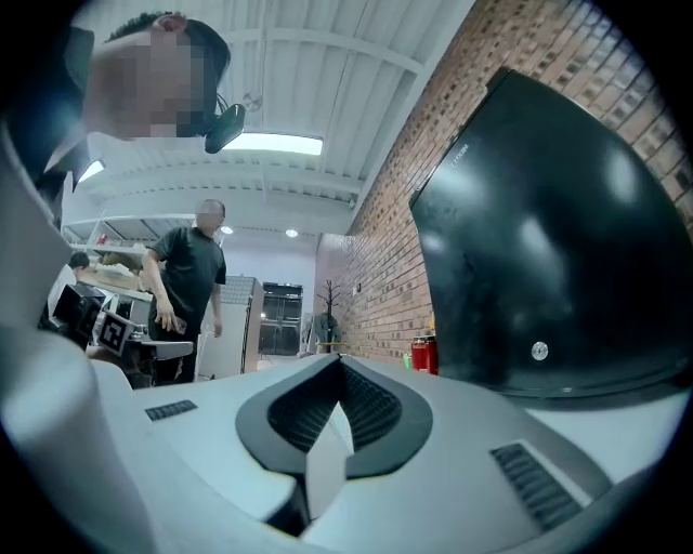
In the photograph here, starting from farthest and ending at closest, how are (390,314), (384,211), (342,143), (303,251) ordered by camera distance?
(303,251) → (342,143) → (384,211) → (390,314)

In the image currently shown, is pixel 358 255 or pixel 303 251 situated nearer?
pixel 358 255

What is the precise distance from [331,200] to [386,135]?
1180 millimetres

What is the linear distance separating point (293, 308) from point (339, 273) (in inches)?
136.81

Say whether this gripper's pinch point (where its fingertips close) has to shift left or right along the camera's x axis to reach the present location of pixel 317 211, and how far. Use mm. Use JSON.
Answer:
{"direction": "left", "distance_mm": 378}

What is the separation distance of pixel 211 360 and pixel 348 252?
2.77m

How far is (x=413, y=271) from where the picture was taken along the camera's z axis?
968mm

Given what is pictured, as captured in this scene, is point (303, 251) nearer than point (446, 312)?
No

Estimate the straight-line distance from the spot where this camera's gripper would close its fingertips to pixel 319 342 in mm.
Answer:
2255

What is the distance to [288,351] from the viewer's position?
16.800ft

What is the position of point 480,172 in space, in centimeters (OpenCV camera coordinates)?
(23.0, -17.5, 20.2)

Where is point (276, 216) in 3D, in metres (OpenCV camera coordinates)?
(-0.998, -0.868, 2.238)

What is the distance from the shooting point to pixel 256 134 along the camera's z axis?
1123 millimetres

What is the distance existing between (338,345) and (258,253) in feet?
14.49

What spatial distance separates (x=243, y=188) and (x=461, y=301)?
9.422 ft

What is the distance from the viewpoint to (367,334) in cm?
149.7

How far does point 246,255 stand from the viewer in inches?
198.26

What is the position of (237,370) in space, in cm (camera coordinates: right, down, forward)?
(-164.9, 147.0, 205.9)

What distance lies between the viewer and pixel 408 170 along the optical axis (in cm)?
103.3

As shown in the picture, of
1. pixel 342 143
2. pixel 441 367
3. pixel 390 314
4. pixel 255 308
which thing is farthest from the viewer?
pixel 255 308

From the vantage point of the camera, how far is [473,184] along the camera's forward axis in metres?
0.22

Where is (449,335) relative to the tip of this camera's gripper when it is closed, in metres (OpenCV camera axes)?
(0.207, 0.062, 0.163)

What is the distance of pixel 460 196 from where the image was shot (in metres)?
0.25

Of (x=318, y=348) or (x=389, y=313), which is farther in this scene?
(x=318, y=348)

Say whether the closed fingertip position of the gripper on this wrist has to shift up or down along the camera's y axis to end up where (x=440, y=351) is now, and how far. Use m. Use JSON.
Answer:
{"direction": "down", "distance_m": 0.101}

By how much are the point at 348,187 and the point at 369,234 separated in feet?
2.72

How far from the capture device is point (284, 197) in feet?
7.21
